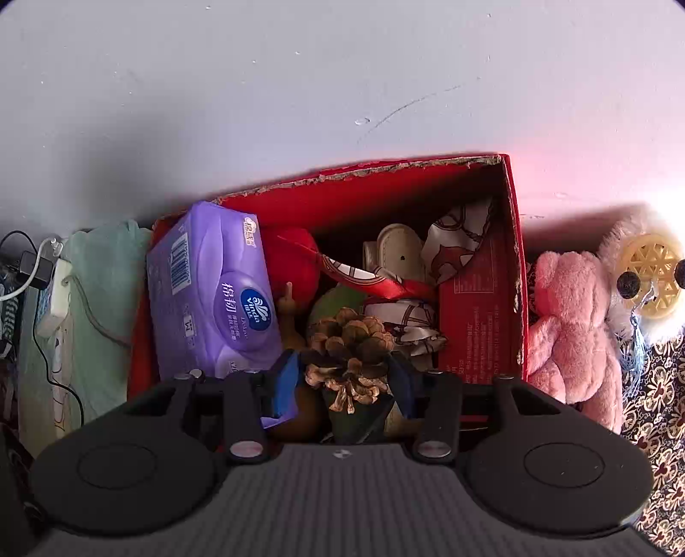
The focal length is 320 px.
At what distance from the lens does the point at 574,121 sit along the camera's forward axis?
10.4 cm

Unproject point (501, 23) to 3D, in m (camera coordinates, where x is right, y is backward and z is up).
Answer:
(0.054, -0.073, 0.087)

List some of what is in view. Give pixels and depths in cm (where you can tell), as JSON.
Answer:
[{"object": "pine cone", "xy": [349, 356], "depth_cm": 13.2}, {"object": "pink plush bear", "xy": [570, 326], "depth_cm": 16.9}, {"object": "open red box", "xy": [364, 172], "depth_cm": 17.1}, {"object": "purple tissue pack", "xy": [214, 291], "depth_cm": 17.3}, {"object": "floral cloth", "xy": [659, 407]}, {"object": "plain white wall", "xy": [343, 86], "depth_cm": 12.0}]

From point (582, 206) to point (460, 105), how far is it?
0.12 meters

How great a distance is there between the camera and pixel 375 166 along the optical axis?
0.17 meters

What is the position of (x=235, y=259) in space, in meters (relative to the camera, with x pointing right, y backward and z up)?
(-0.067, -0.190, 0.012)

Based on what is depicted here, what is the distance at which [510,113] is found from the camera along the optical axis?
11.4cm

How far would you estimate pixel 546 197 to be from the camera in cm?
16.8

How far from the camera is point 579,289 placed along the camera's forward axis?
16.5cm

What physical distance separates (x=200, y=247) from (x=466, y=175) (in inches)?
6.15

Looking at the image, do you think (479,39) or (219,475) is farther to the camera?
(479,39)

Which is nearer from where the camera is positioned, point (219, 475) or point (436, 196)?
point (219, 475)

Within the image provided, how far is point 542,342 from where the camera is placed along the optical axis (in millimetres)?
173

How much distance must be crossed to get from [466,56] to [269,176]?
0.14 metres

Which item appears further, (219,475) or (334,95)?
(334,95)

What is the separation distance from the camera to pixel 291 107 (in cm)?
13.6

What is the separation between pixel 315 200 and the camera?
0.20 m

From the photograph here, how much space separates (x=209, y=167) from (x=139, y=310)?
0.429ft
